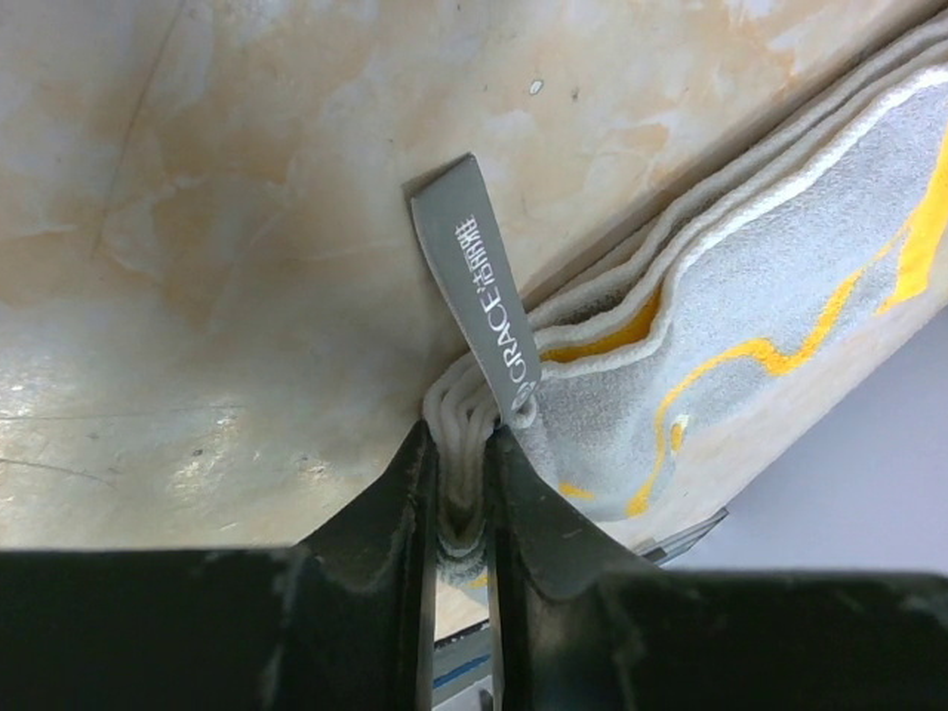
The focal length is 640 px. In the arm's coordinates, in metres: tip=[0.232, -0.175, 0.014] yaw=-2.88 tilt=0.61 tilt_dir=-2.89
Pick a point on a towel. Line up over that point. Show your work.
Towel: at (785, 252)
Spot straight below the gripper: (441, 413)
Gap right in the image ~ 0.097 m
Gap up in the image ~ 0.017 m
Image right, in the arm's axes = (cos(yaw), sin(yaw)) = (cos(-2.88), sin(-2.88)) = (-0.966, -0.259)
Image up, in the arm's axes = (-sin(yaw), cos(yaw)) = (0.259, -0.966)
Move = gap right * image right + gap up * image up = 0.097 * (-0.966, -0.259) + 0.017 * (0.259, -0.966) = (-0.089, -0.042) m
Target = tip + move = (0.232, -0.175) + (-0.089, -0.042) = (0.143, -0.217) m
Distance to move = sqrt((-0.089)**2 + (-0.042)**2) = 0.098 m
Lined up to begin with (within 0.02 m)? 0.098 >= 0.02, so no
